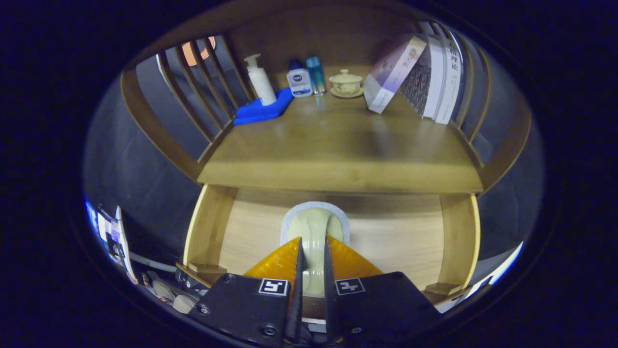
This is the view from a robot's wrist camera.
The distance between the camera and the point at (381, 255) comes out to 222 mm.
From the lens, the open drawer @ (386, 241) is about 236 mm away.
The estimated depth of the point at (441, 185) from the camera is 159 mm.
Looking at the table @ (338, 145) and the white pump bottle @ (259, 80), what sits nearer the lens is the table.
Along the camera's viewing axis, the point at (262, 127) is 314 mm out.
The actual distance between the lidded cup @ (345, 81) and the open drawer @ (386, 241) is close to 390 mm.
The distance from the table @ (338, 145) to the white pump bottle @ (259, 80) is 285 mm.
